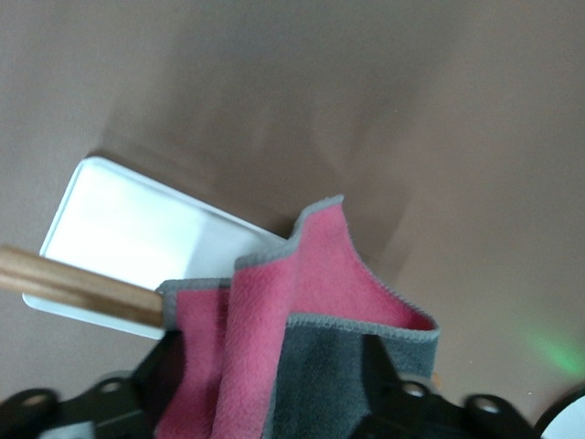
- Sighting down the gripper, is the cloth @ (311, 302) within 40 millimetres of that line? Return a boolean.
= true
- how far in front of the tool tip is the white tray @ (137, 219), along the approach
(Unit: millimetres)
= 64
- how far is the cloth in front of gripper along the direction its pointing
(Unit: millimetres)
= 26
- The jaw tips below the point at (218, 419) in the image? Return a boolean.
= false
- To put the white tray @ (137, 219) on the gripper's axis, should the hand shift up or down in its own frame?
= up
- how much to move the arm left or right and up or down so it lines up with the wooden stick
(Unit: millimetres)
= left: 73, up: 42
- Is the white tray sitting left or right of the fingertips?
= left
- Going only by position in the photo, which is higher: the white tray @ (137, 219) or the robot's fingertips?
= the white tray @ (137, 219)
